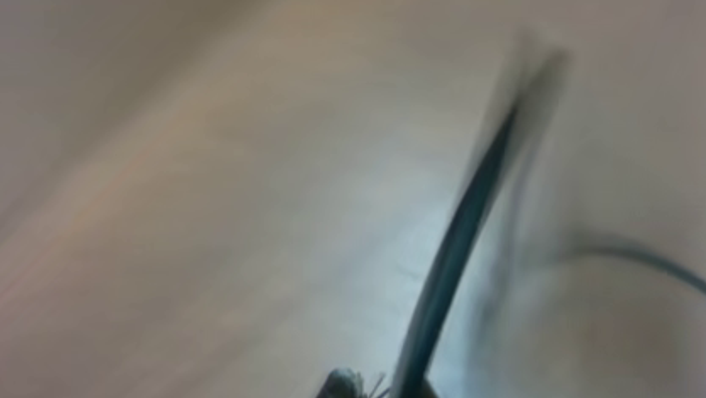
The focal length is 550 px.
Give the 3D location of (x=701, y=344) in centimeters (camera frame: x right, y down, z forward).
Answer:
(16.9, 7.1, 25.3)

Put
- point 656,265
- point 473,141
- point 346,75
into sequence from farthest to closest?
point 346,75
point 473,141
point 656,265

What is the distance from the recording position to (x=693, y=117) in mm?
270

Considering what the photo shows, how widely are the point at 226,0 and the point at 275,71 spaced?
56 millimetres

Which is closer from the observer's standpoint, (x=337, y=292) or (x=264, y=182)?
(x=337, y=292)

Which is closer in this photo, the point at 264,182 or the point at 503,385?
the point at 503,385

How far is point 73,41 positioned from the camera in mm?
311

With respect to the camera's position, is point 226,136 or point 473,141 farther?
point 226,136

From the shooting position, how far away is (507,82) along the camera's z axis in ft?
0.990

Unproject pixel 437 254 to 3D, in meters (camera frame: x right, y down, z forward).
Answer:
(0.047, 0.031, 0.298)

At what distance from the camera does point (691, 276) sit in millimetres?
259

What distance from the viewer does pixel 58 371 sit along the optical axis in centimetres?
35.7

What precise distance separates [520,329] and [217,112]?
0.732ft

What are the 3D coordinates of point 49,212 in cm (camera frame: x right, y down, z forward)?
(-20.1, 0.9, 37.9)

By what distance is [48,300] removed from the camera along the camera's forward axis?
368mm

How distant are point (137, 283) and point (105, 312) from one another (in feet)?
0.093

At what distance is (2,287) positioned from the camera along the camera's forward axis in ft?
1.248

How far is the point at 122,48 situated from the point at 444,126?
195mm

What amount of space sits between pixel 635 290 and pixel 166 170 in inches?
11.13

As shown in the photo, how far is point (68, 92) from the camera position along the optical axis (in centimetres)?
33.6

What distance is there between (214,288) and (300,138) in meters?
0.104

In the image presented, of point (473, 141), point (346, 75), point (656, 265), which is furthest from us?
point (346, 75)

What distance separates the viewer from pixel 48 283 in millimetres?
370
